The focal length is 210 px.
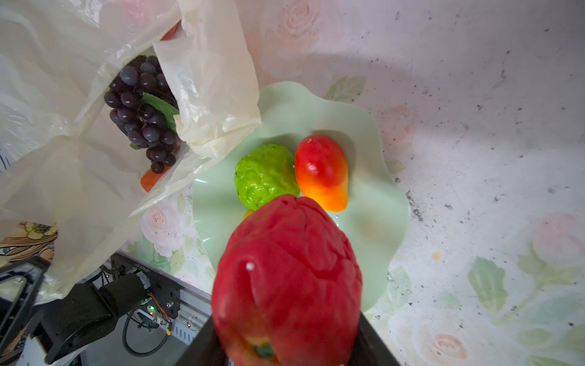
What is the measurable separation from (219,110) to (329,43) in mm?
152

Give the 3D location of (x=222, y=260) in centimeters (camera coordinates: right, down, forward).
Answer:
(-2.2, 2.1, 7.1)

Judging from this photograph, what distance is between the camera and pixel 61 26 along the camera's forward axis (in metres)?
0.218

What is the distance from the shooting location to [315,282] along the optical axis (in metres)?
0.066

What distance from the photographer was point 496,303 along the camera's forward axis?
0.646 feet

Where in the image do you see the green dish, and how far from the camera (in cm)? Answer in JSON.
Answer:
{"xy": [380, 189], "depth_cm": 17.1}

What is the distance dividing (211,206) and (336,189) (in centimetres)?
15.3

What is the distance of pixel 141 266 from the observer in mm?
421

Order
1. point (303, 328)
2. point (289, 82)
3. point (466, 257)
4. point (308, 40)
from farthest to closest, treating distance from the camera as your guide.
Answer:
point (308, 40) → point (466, 257) → point (289, 82) → point (303, 328)

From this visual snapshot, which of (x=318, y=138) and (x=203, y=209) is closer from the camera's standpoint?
(x=318, y=138)

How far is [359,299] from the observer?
0.238 ft

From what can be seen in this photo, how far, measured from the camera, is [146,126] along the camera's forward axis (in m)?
0.257

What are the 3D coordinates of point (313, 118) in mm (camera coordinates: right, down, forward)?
(24, -63, 183)

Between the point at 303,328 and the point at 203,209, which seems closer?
the point at 303,328

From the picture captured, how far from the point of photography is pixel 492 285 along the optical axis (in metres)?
0.196

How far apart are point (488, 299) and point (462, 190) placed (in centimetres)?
10.3

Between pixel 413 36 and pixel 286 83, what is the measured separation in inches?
4.92

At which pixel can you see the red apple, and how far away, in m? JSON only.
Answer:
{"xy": [285, 278], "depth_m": 0.064}

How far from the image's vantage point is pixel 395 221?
16.8cm
